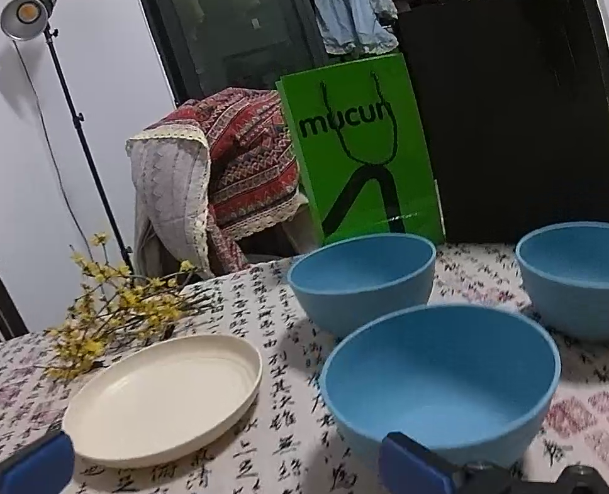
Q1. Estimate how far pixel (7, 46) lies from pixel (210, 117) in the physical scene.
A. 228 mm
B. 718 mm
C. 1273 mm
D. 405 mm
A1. C

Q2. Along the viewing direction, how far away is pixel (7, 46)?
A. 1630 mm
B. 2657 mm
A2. A

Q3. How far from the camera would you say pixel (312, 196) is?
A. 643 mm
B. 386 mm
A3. A

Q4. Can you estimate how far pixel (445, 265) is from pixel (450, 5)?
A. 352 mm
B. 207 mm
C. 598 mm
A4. A

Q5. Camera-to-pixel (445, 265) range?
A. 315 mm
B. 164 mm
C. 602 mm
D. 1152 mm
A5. C

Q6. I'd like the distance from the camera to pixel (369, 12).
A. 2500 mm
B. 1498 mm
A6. A

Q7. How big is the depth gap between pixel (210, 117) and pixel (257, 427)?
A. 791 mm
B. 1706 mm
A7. A

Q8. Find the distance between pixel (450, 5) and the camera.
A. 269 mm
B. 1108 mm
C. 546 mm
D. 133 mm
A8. C

